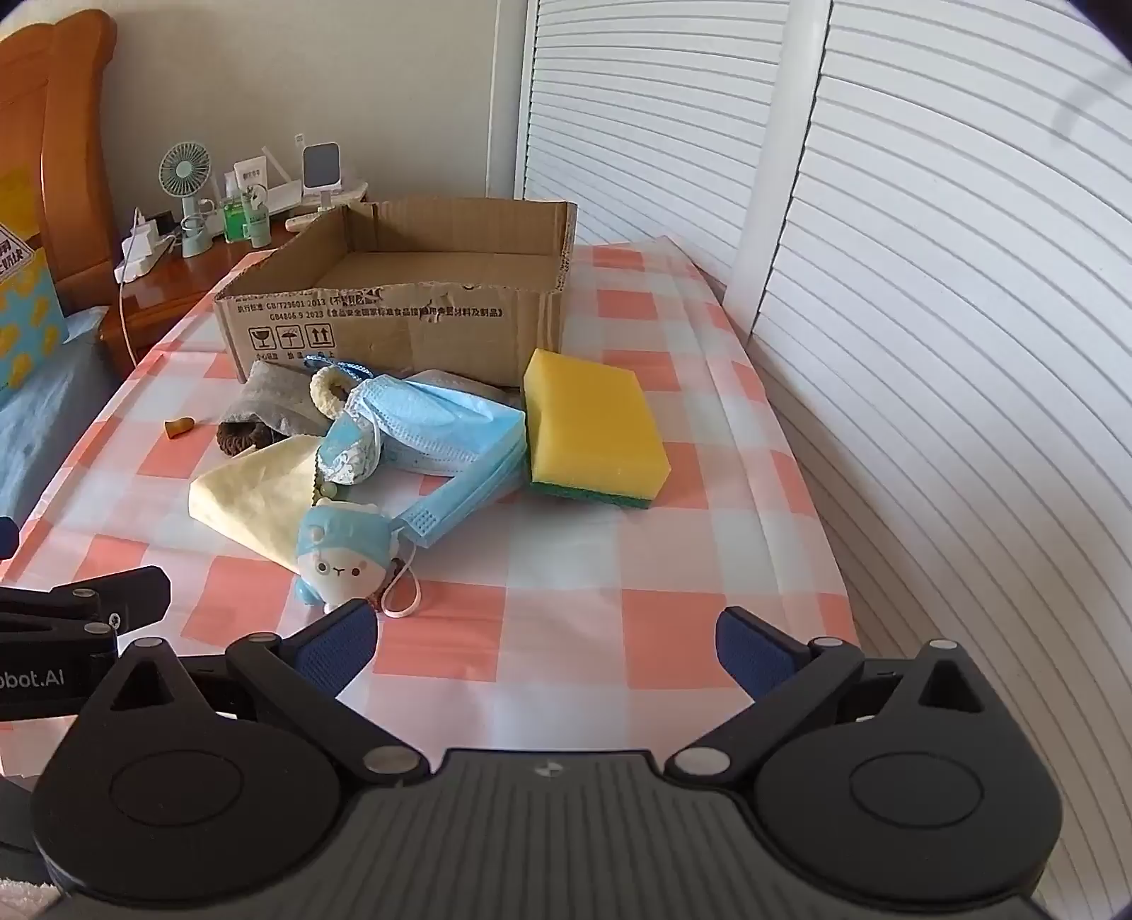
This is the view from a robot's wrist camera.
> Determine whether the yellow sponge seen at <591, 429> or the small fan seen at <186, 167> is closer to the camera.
The yellow sponge, by the look of it.
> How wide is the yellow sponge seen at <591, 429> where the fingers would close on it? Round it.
7 centimeters
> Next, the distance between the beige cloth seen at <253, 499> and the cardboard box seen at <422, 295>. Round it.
It comes to 16 centimeters.
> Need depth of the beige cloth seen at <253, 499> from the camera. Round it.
Around 26 centimeters.
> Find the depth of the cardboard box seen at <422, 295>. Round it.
Maybe 30 centimeters.
